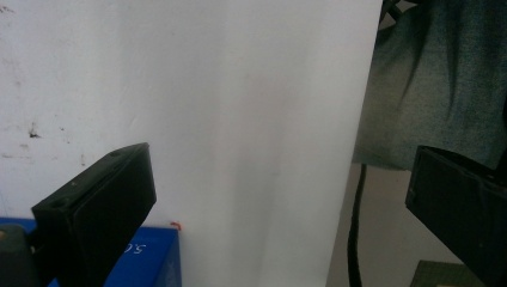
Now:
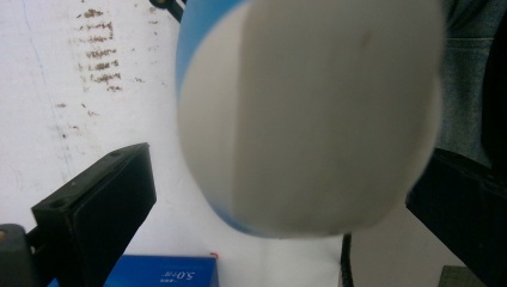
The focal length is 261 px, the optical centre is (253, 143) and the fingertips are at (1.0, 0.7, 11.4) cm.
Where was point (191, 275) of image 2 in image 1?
[141, 248]
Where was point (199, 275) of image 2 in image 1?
[151, 248]
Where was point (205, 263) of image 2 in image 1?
[161, 235]
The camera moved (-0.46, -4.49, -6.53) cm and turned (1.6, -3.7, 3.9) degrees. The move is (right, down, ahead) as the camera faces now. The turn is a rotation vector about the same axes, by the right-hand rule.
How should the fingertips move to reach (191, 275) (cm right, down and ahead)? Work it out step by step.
Same point in image 1: (141, 248)
Lens distortion: small
Without the rotation = (141, 248) rotated by (-1.6, 3.7, -3.9) degrees = (167, 261)
Disparity in x = 167 − 191 = -24 px
Pixels from centre = 167 − 253 = -86 px
Depth = (focal length × move right − pixels from centre × move ahead) / disparity = (261 × (-0.46) − (-86) × (-6.53)) / (-24) = (-120.06 − 561.58) / (-24) = -681.64 / (-24) = 28.4 cm
Right of the camera = (x − centre x) × depth / focal length = (191 − 253) × 28.4 / 261 = -6.7 cm
Down from the camera = (y − centre y) × depth / focal length = (275 − 143) × 28.4 / 261 = 14.4 cm
Offset = (right, down, depth) − fingertips = (-6.7, 14.4, 28.4) − (1.0, 0.7, 11.4) = (-7.7, 13.7, 17.0) cm
Between the fingers? no
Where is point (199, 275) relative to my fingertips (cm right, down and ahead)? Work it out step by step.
Same point in image 1: (151, 248)
Lens distortion: small
Without the rotation = (151, 248) rotated by (-1.6, 3.7, -3.9) degrees = (176, 260)
Disparity in x = 176 − 199 = -23 px
Pixels from centre = 176 − 253 = -77 px
Depth = (focal length × move right − pixels from centre × move ahead) / disparity = (261 × (-0.46) − (-77) × (-6.53)) / (-23) = (-120.06 − 502.81) / (-23) = -622.87 / (-23) = 27.1 cm
Right of the camera = (x − centre x) × depth / focal length = (199 − 253) × 27.1 / 261 = -5.6 cm
Down from the camera = (y − centre y) × depth / focal length = (275 − 143) × 27.1 / 261 = 13.7 cm
Offset = (right, down, depth) − fingertips = (-5.6, 13.7, 27.1) − (1.0, 0.7, 11.4) = (-6.6, 13.0, 15.7) cm
Between the fingers? no
